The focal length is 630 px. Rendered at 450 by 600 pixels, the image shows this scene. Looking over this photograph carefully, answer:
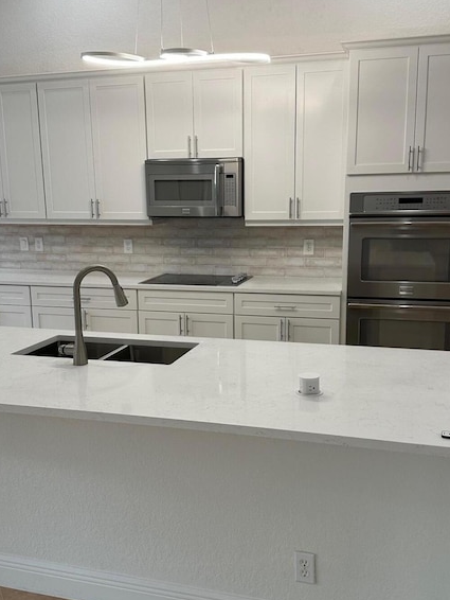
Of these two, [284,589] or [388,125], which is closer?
[284,589]

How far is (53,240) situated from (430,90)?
2.99 metres

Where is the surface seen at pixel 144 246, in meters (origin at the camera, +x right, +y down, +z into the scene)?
(-0.61, -0.41, 4.79)

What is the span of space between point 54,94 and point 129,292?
149cm

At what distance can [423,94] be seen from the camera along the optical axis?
11.8 ft

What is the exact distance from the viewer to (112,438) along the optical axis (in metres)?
2.11

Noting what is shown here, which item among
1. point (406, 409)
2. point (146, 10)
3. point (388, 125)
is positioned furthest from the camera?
point (146, 10)

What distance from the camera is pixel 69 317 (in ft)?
14.5

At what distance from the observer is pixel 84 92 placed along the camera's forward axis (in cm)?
435

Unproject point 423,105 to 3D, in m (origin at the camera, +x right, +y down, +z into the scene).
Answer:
(1.13, -1.11, 3.62)

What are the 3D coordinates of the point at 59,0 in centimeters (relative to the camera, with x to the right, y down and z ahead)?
(-123, -222, 468)

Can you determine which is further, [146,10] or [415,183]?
[146,10]

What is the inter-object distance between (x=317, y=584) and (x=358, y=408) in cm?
64

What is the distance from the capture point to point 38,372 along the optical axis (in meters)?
2.19

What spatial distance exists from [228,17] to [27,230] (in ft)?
7.34

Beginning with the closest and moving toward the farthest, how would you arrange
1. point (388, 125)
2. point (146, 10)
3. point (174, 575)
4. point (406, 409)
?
point (406, 409), point (174, 575), point (388, 125), point (146, 10)

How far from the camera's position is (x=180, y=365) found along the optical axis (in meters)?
2.24

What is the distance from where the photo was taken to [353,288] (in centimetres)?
387

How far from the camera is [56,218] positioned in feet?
15.0

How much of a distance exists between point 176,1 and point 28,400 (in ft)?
11.5

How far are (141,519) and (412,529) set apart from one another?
0.89m

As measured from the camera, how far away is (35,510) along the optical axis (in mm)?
2255

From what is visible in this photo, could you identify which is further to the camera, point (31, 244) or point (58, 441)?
point (31, 244)
